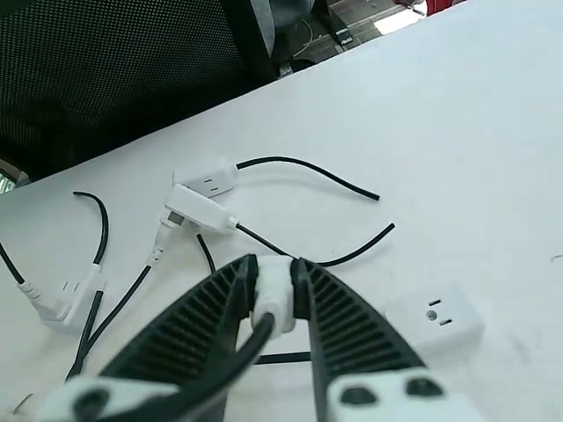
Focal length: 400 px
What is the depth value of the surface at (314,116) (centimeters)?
About 37.3 centimeters.
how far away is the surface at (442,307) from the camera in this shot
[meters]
About 0.229 meters.
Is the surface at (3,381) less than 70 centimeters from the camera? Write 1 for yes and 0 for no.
1
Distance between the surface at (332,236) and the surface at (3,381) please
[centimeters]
About 27.6 centimeters.
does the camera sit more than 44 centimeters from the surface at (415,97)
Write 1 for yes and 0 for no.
0
